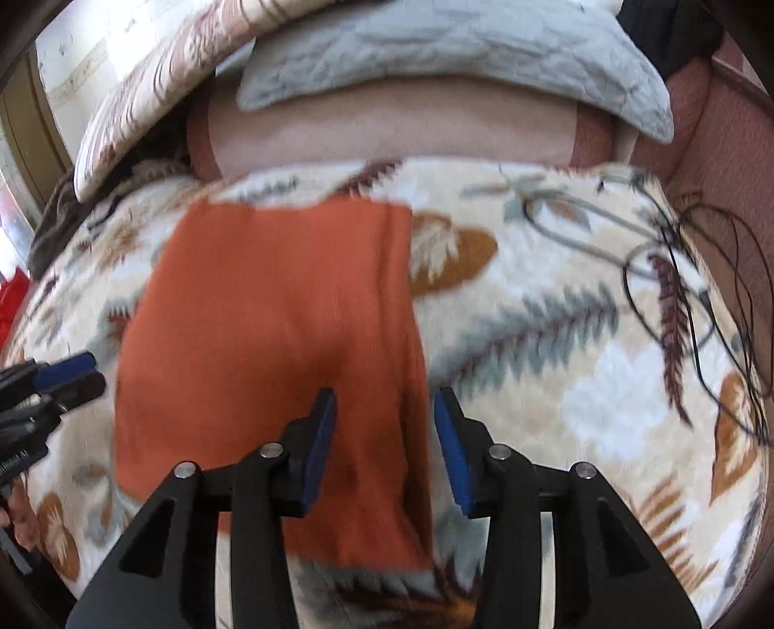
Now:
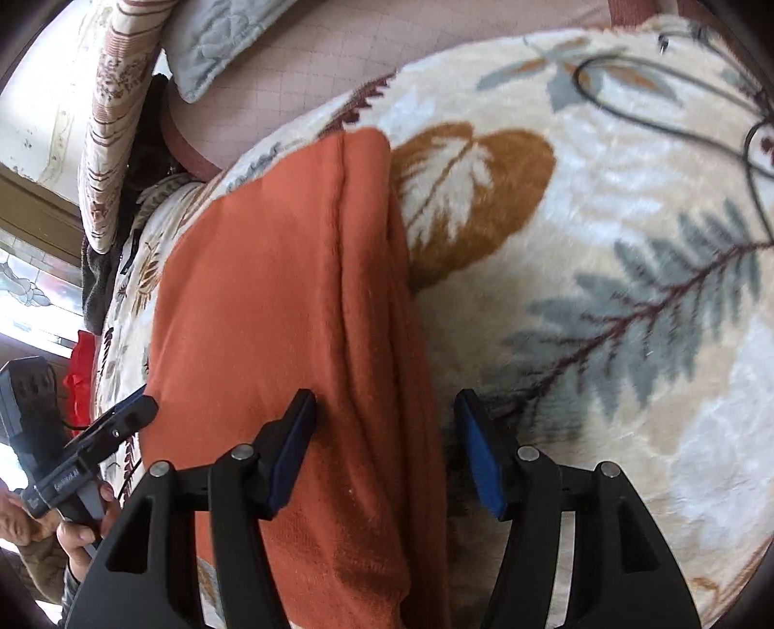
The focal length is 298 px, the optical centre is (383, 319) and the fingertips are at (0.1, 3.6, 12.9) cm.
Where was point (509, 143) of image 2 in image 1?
[472, 236]
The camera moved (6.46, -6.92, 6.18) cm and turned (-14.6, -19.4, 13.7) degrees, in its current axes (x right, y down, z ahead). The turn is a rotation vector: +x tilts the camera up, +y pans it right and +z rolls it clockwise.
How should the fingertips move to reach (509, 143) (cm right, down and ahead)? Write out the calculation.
Match in image 1: (472, 236)
Lens distortion: too large to triangulate
Estimated depth ≈ 13.9 cm
Right of the camera ≈ 7.2 cm
Down from the camera ≈ -10.1 cm
From the fingertips = (right, down, depth) - fingertips = (7.2, -10.1, 13.9) - (0.1, 3.6, 12.9) = (7.1, -13.7, 1.0) cm
Between the fingers? no
